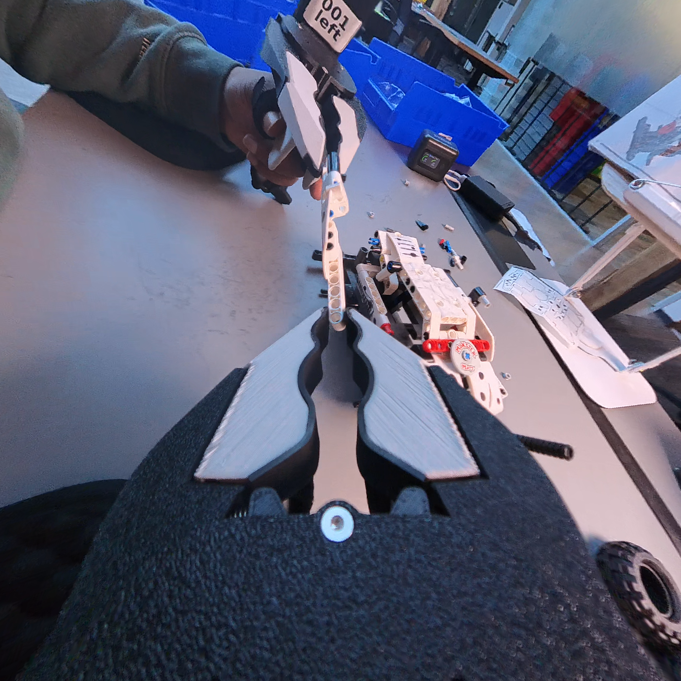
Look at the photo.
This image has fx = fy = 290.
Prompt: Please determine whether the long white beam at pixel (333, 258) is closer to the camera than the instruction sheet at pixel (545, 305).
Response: yes

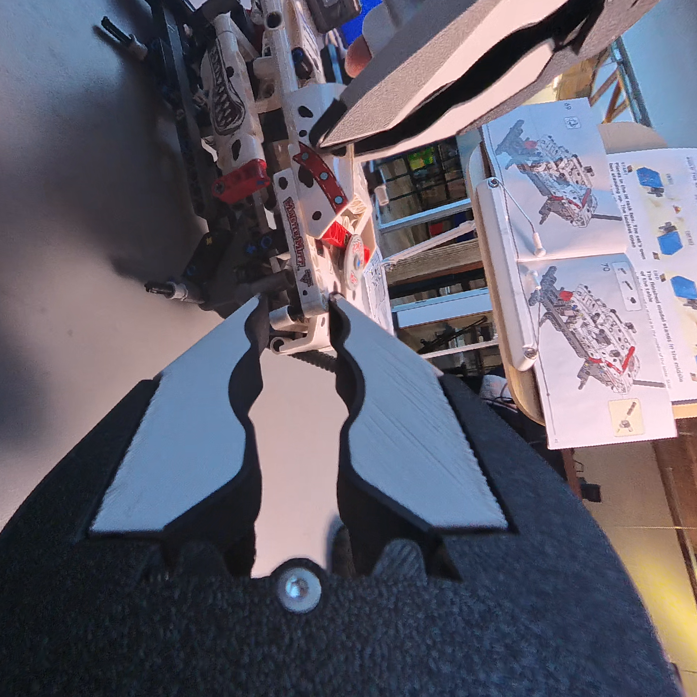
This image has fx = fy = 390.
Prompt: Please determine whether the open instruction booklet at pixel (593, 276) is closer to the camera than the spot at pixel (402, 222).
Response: yes

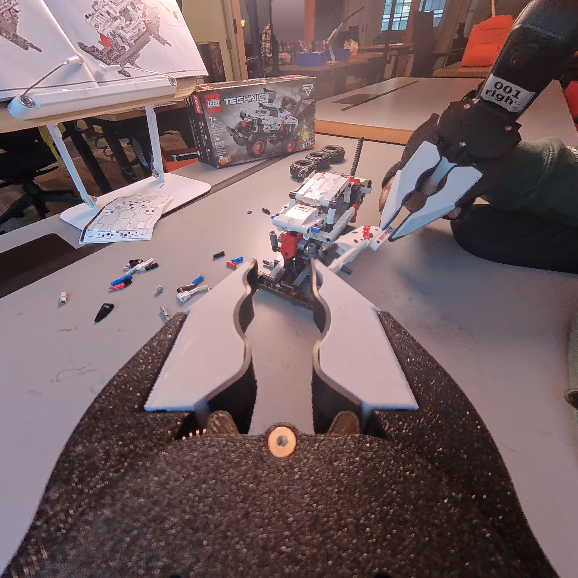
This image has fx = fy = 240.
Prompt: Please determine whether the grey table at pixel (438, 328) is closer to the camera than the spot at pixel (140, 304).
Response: yes

